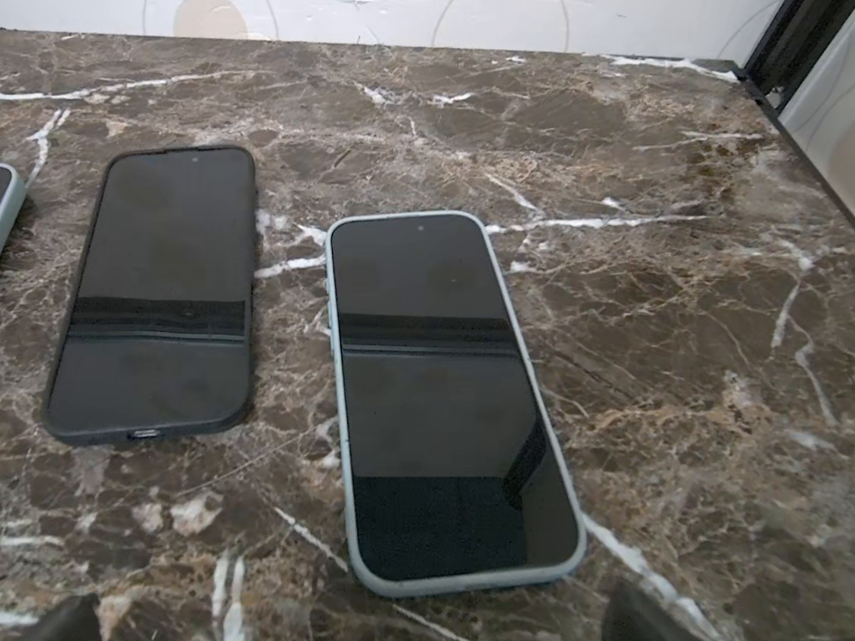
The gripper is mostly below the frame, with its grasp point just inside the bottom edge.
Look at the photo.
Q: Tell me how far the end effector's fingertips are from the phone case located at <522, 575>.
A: 7.8 cm
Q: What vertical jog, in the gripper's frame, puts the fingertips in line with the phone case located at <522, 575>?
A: down 4.2 cm
